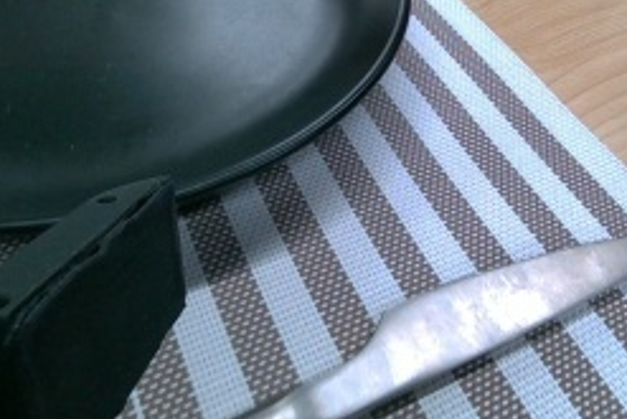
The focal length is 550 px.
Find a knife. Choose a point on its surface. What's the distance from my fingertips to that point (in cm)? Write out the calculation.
Where the fingertips would meet: at (444, 201), depth ≈ 11.4 cm
Knife: at (478, 311), depth ≈ 14.4 cm
Forward = object depth − fingertip depth = 14.4 − 11.4 = 3.0 cm
Right of the fingertips ≈ 1.1 cm
Down from the fingertips ≈ 3.1 cm
Distance = √(forward² + right² + down²) = √(3.0² + 1.1² + 3.1²) = 4.5 cm
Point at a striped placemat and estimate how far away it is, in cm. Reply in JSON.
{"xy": [460, 181], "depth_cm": 17.8}
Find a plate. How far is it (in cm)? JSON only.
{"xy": [135, 16], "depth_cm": 20.4}
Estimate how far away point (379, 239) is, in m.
0.160
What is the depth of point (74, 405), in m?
0.063
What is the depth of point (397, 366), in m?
0.132
